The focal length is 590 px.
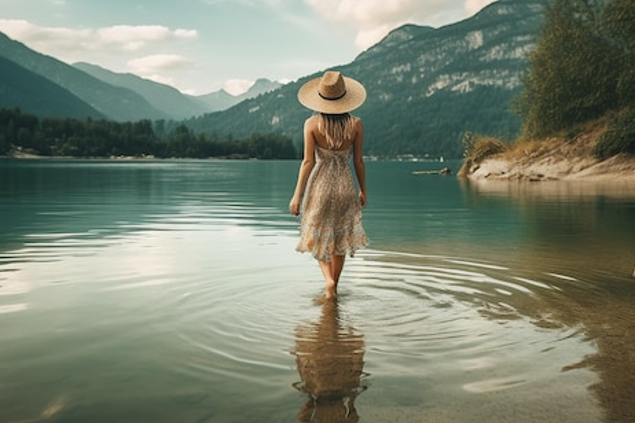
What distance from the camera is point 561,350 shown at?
650cm

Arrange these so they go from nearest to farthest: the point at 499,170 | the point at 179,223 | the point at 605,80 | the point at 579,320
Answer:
the point at 579,320 → the point at 179,223 → the point at 605,80 → the point at 499,170

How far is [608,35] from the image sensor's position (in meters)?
54.3

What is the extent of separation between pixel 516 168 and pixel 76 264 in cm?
5259

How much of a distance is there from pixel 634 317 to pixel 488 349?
2799 mm

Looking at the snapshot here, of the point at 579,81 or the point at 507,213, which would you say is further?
the point at 579,81

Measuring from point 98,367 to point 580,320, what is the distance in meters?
5.98

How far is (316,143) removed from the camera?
9390 mm

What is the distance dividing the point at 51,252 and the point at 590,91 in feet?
174

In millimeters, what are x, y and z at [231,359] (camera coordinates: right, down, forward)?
(-884, 1521, 6251)

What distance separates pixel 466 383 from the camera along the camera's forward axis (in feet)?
17.9

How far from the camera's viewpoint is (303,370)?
5906 millimetres

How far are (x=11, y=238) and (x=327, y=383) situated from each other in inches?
565

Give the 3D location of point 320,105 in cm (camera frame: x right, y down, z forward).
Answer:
(5, -162, 898)

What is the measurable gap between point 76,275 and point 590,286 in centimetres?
935

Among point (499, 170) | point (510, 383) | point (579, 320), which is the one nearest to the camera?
point (510, 383)

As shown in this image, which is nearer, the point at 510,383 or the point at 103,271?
the point at 510,383

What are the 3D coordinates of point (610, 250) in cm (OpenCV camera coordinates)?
(718, 95, 1446)

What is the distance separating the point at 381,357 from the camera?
6265 millimetres

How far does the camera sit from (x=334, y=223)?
970 cm

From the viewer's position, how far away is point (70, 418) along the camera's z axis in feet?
15.6

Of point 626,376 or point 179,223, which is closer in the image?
point 626,376

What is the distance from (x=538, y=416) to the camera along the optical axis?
468cm
